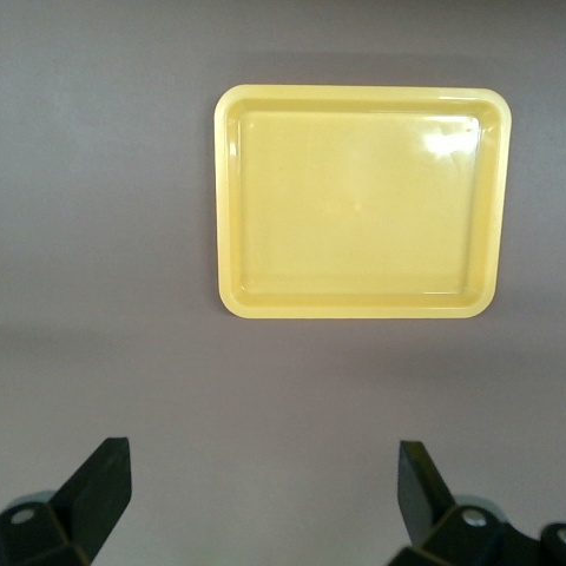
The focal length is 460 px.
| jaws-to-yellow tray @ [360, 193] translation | Right by 8.8 cm, up by 12.3 cm and forward by 40.2 cm |
